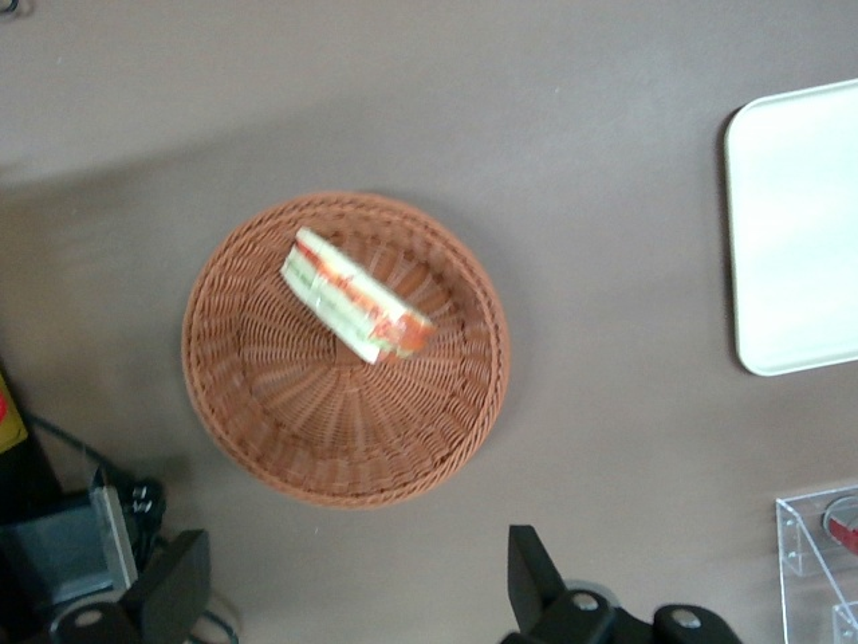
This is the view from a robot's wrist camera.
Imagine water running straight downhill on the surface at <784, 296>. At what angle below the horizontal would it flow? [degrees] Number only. 1
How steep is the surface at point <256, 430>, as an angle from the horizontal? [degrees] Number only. 47
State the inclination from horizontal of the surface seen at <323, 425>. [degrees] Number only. 8
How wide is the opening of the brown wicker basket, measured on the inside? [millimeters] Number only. 263
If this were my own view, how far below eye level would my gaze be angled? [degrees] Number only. 81
